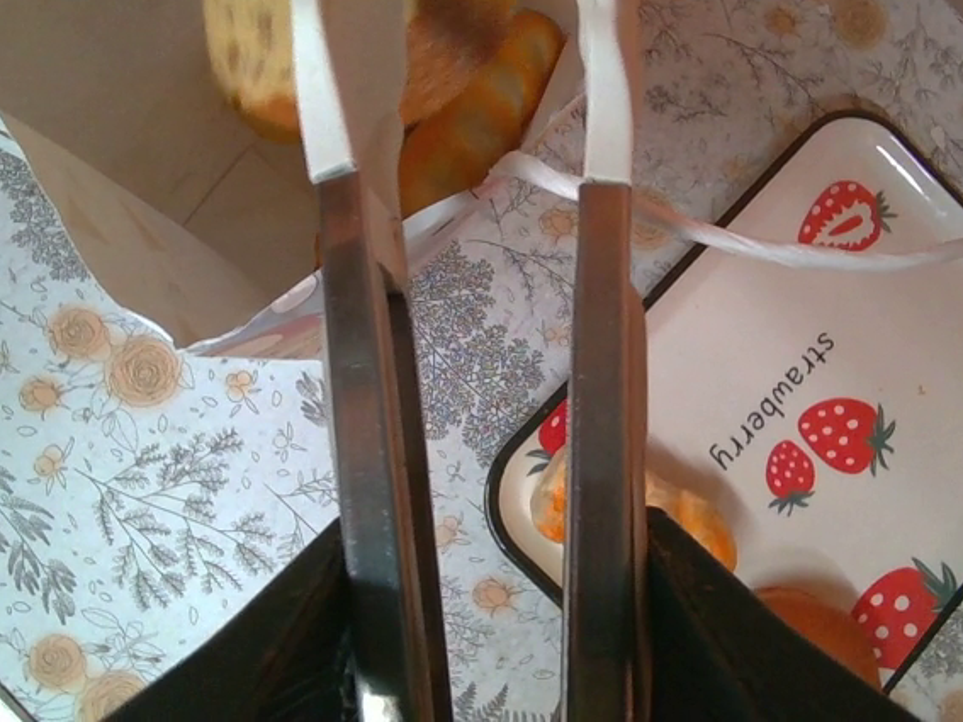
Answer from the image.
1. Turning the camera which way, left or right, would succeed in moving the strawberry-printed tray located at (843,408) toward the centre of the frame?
right
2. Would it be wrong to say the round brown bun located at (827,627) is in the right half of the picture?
no
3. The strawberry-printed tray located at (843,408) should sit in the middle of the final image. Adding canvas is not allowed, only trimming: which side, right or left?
left
